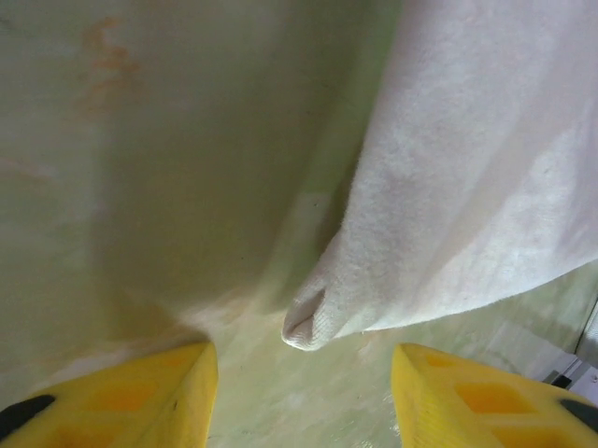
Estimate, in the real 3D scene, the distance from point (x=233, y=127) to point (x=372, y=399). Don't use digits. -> Thirteen centimetres
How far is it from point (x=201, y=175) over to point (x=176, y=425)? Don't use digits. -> Five centimetres
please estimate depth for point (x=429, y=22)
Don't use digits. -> Eight centimetres
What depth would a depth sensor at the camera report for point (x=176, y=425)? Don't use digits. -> Seven centimetres
